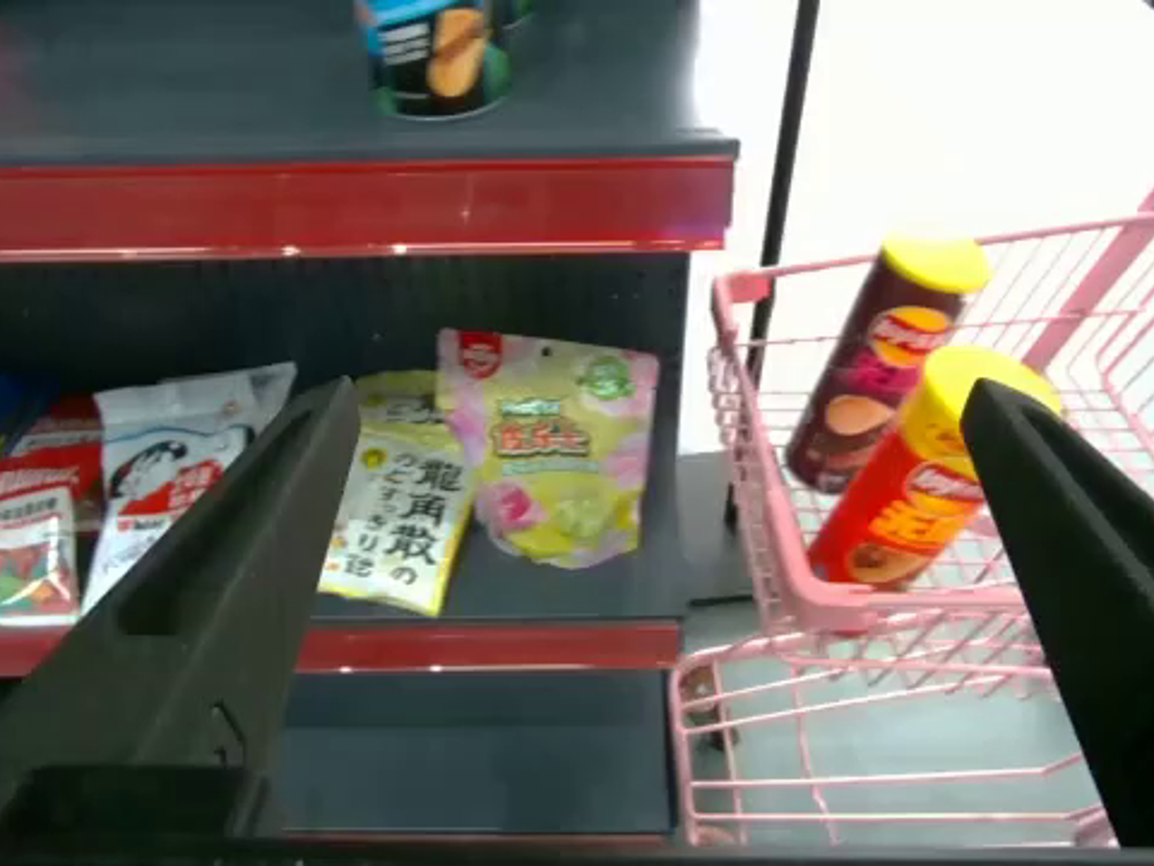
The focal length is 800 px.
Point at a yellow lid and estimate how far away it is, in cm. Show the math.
Pixel: (943, 263)
Edge pixels: (887, 259), (989, 268)
Span in pixels = √((989 − 887)² + (268 − 259)²) = 102 px
Physical span ≈ 6.1 cm
Depth = focal length × physical span ÷ span in pixels = 800 × 6.1 ÷ 102 = 47.8 cm
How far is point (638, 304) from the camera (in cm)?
77.3
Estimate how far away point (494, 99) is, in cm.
36.2
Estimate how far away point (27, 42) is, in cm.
45.2
